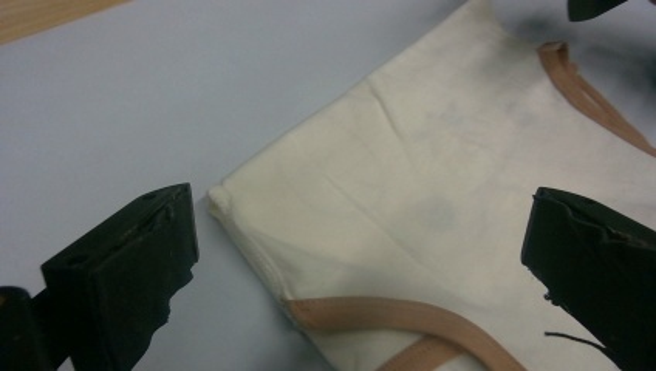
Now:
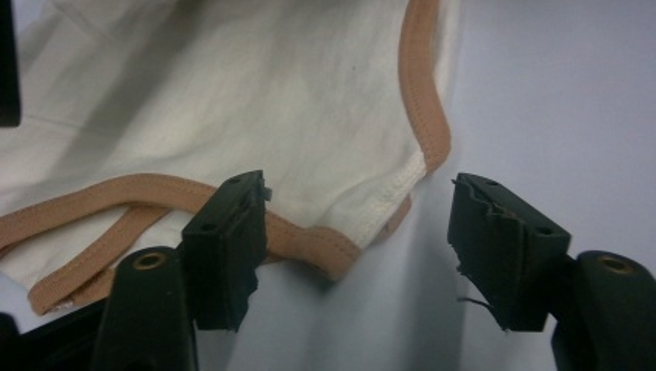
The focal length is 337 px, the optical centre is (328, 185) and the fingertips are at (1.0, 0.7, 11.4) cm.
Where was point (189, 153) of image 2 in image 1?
[488, 309]
